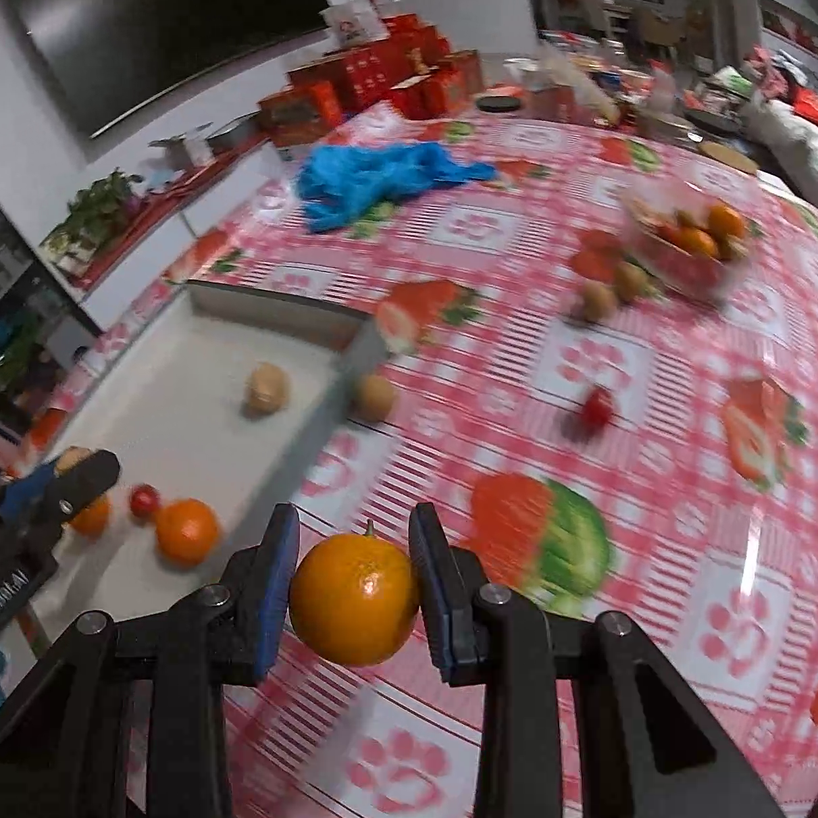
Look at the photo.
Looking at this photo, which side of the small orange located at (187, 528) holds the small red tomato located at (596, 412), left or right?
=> right
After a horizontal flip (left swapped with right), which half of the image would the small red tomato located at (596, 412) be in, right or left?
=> left
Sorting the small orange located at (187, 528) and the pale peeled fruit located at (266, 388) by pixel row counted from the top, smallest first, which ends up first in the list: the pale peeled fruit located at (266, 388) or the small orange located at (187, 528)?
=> the pale peeled fruit
